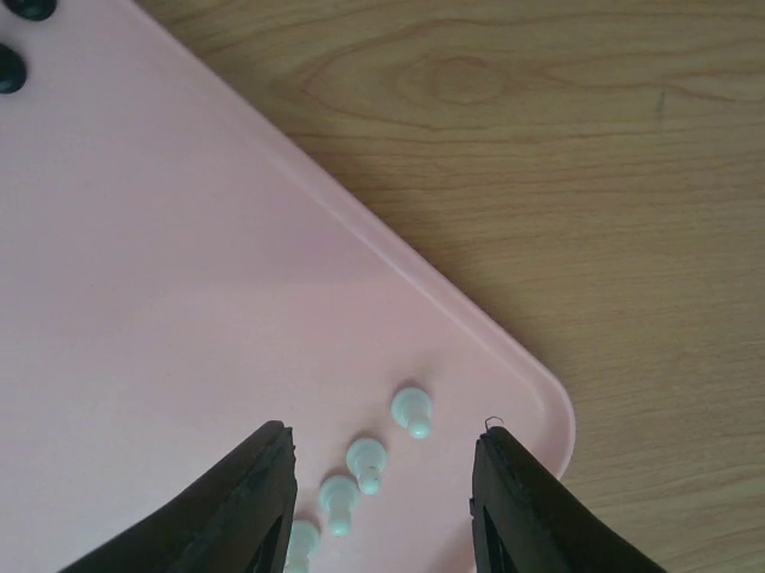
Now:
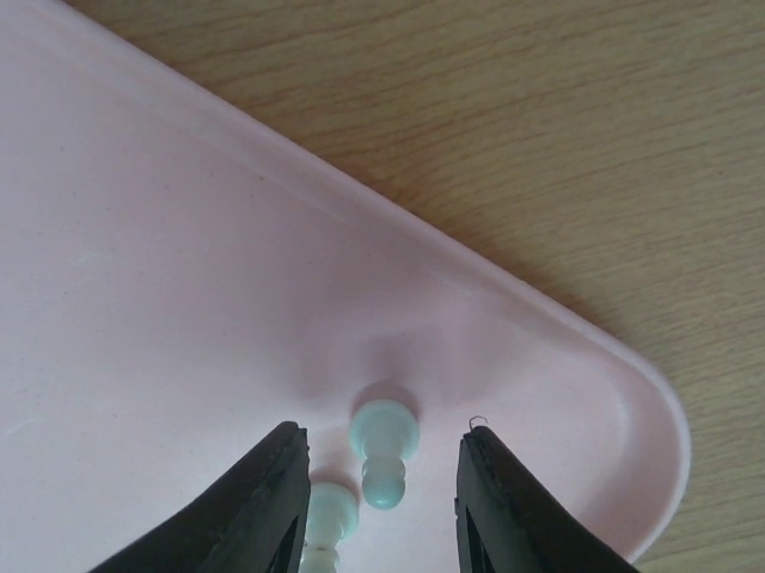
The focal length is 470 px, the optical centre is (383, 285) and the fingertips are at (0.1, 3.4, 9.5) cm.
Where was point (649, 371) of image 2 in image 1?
[556, 382]
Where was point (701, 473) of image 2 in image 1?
[580, 459]
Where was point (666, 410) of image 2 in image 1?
[564, 408]
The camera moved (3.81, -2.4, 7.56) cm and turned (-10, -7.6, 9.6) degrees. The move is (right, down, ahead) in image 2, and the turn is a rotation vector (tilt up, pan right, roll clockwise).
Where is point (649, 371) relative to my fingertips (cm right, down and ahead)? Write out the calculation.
In image 1: (556, 382)
Lens distortion: small
With the camera's turn undone = (556, 382) rotated by (10, 7.6, -9.6) degrees = (635, 266)
Shift in y = 266 - 371 = -105 px
Pixels from centre = 266 - 285 = -19 px
Depth = (focal length * move down - pixels from centre * move ahead) / shift = (470 * (-2.4) - (-19) * 7.56) / (-105) = (-1128 - (-143.64)) / (-105) = -984.36 / (-105) = 9.4 cm
Right of the camera = (x - centre x) * depth / focal length = (649 - 383) * 9.4 / 470 = 5.3 cm
Down from the camera = (y - centre y) * depth / focal length = (371 - 285) * 9.4 / 470 = 1.7 cm
Offset = (right, down, depth) - fingertips = (5.3, 1.7, 9.4) - (0.1, 3.4, 9.5) = (5.2, -1.7, -0.1) cm
Between the fingers? no
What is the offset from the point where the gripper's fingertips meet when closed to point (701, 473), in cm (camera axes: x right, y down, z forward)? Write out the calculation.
In image 1: (580, 459)
Lens distortion: small
With the camera's turn undone = (580, 459) rotated by (10, 7.6, -9.6) degrees = (668, 339)
Shift in y = 339 - 473 = -134 px
Pixels from centre = 339 - 285 = 54 px
Depth = (focal length * move down - pixels from centre * move ahead) / shift = (470 * (-2.4) - 54 * 7.56) / (-134) = (-1128 - 408.24) / (-134) = -1536.24 / (-134) = 11.5 cm
Right of the camera ≈ 7.9 cm
Down from the camera ≈ 4.7 cm
Offset = (right, down, depth) - fingertips = (7.9, 4.7, 11.5) - (0.1, 3.4, 9.5) = (7.8, 1.3, 2.0) cm
Between the fingers? no
